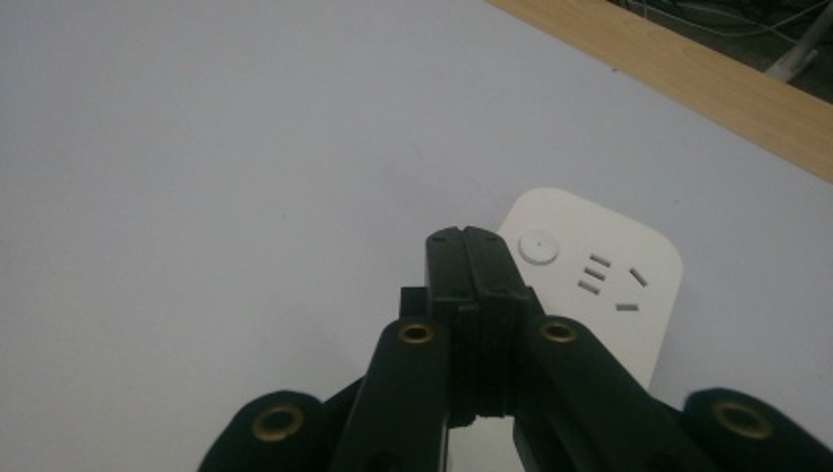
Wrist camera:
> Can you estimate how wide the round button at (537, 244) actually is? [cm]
1.4 centimeters.
